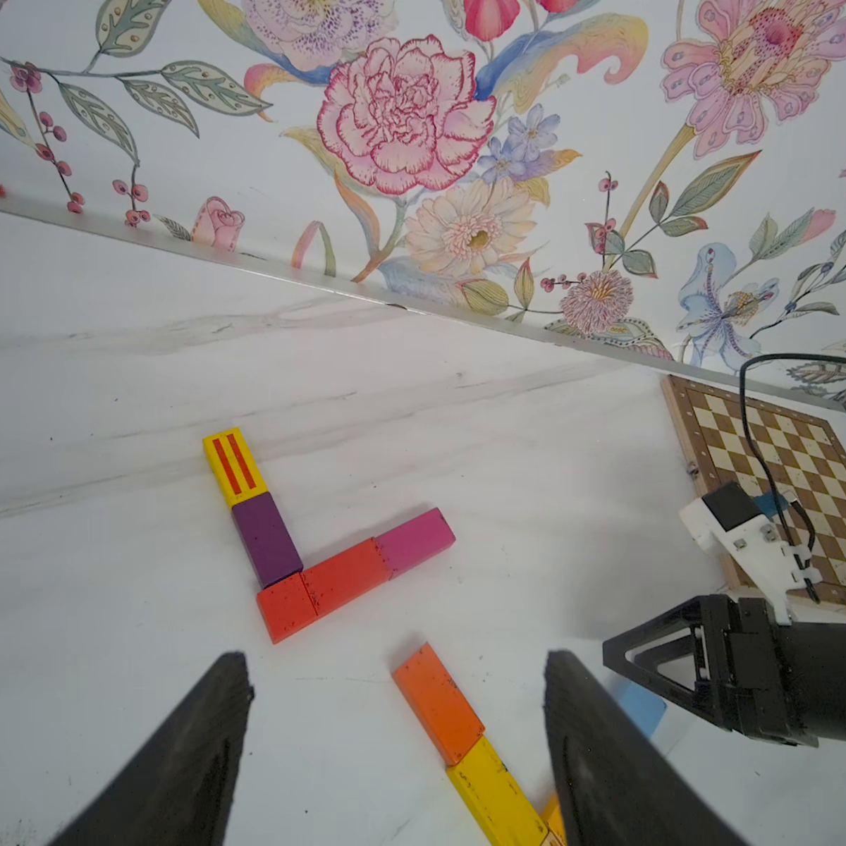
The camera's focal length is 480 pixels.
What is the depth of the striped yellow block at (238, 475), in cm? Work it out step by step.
Real size ≈ 5.4 cm
Opposite edges: (221, 433), (248, 499)
Size in the image = sqrt((248 - 221)^2 + (499 - 433)^2) = 71 px
Depth = focal length * real size / size in the image = 480 * 5.4 / 71 = 36.5 cm
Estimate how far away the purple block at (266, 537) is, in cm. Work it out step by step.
Real size ≈ 5.8 cm
Opposite edges: (251, 498), (283, 578)
Size in the image = sqrt((283 - 251)^2 + (578 - 498)^2) = 86 px
Depth = focal length * real size / size in the image = 480 * 5.8 / 86 = 32.4 cm
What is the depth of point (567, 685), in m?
0.084
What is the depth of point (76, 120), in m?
0.430
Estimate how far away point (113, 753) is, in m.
0.257
